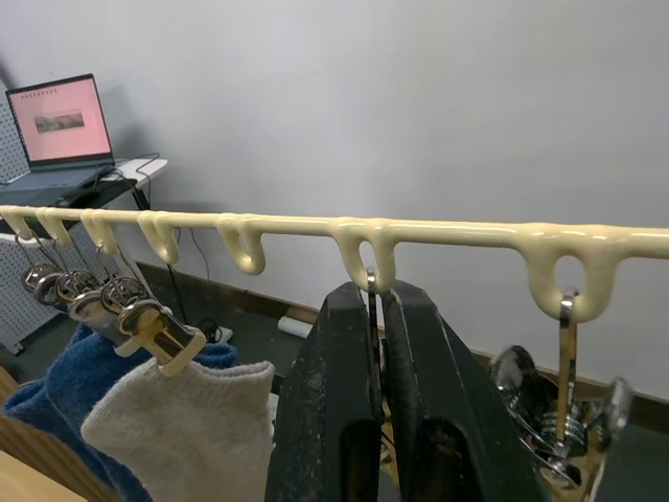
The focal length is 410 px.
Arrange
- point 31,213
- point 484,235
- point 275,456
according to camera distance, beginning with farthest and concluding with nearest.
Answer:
point 31,213, point 484,235, point 275,456

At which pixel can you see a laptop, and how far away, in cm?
(62, 130), 105.4 cm

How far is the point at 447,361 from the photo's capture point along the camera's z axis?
6.9 cm

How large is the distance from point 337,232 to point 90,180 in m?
1.06

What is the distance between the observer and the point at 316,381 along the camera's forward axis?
0.07m

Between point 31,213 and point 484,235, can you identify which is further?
point 31,213

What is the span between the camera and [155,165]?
3.334 feet

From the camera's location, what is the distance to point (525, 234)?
0.269 ft

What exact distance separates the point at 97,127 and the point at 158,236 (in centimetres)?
108.2

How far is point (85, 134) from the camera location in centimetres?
103.3

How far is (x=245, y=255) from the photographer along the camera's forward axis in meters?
0.11

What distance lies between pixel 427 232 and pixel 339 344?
0.03 m

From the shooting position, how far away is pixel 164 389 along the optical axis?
17.1 cm

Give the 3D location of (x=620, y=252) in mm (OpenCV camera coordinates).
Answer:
(52, 1, 75)

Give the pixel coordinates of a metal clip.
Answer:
(373, 315)

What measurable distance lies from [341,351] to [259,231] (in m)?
0.04

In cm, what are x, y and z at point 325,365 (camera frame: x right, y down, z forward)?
(-0.2, 2.0, 6.8)

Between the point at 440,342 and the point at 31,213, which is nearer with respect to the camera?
the point at 440,342

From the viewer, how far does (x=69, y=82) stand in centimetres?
100.5
